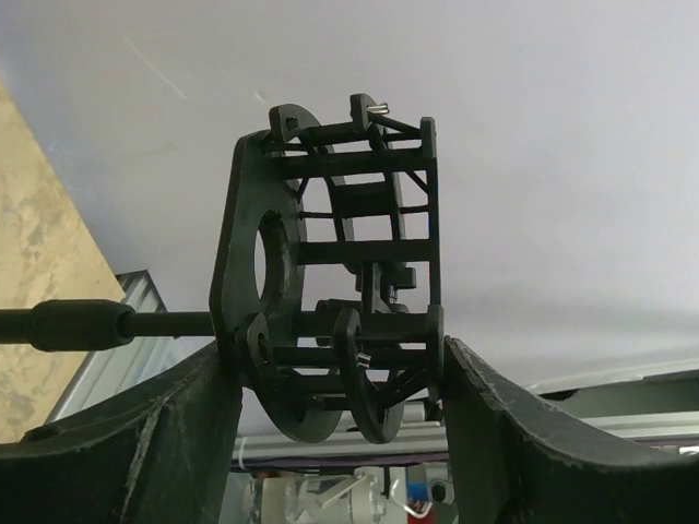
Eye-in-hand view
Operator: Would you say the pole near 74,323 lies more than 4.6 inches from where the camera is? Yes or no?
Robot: yes
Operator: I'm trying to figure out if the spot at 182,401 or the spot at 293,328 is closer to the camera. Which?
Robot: the spot at 182,401
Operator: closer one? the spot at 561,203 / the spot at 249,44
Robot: the spot at 249,44
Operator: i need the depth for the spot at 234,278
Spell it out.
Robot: five inches
